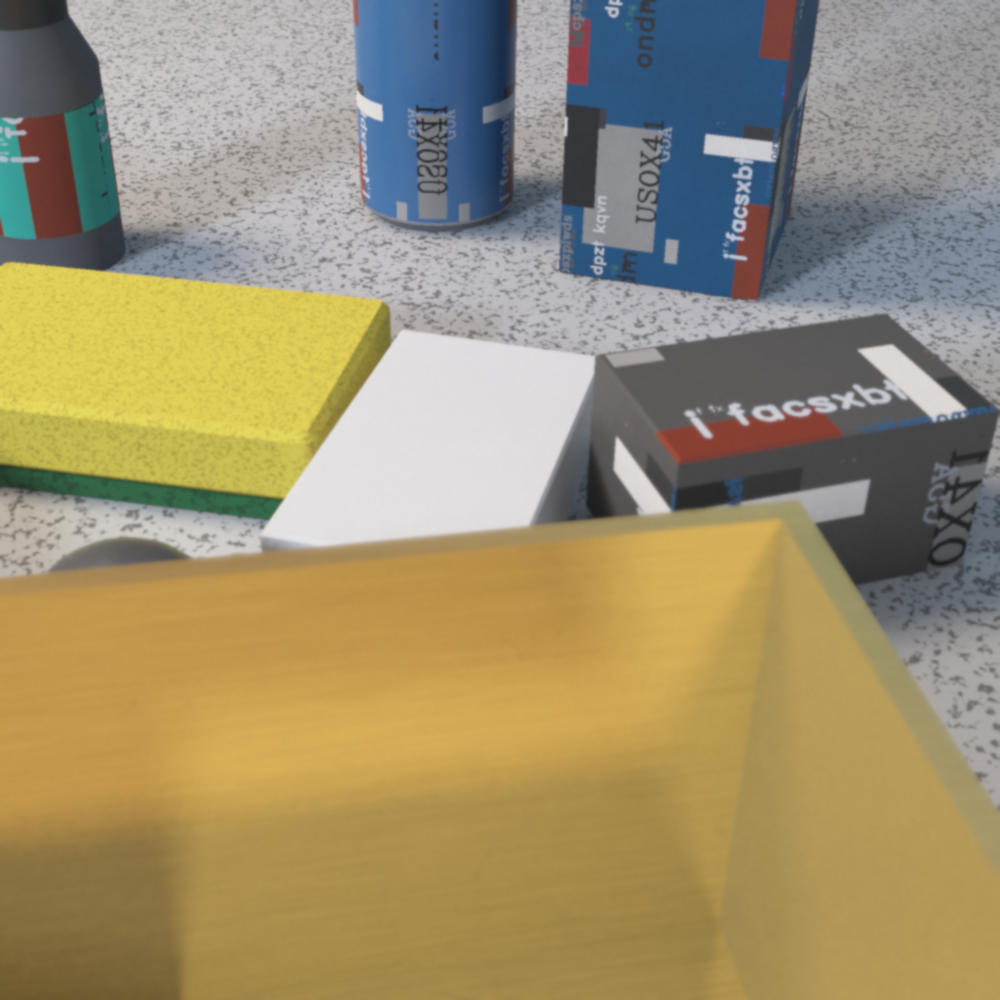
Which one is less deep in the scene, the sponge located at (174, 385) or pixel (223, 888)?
Pixel (223, 888), it seems.
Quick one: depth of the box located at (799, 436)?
I'd say 293 millimetres.
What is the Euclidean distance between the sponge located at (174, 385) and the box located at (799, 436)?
Around 149 millimetres.
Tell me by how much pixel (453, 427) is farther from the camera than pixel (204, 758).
Pixel (453, 427) sits 132 millimetres further back.
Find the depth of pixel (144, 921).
Its depth is about 213 millimetres.
